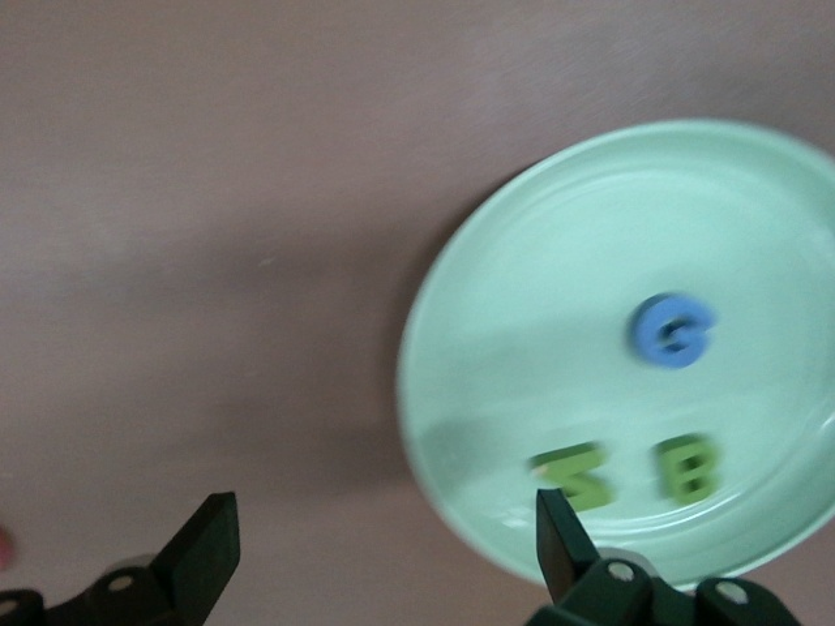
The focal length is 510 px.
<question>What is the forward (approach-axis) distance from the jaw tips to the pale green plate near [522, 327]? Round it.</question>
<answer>Still 0.05 meters.</answer>
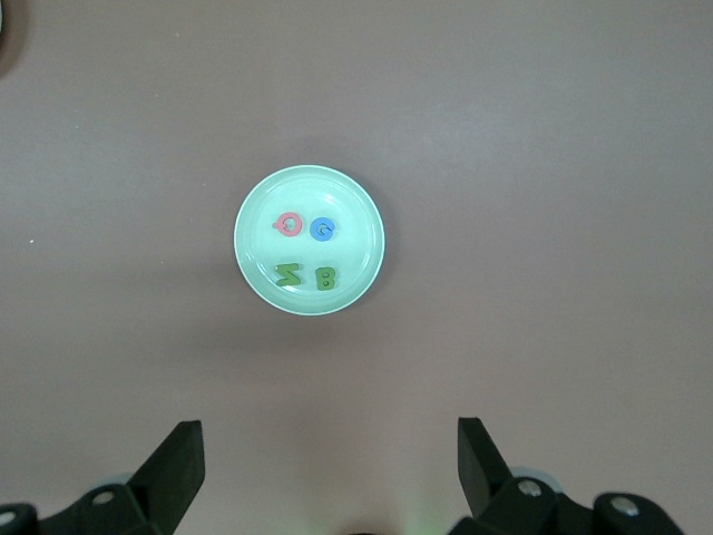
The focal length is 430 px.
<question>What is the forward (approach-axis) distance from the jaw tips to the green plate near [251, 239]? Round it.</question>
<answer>Still 0.43 meters.</answer>
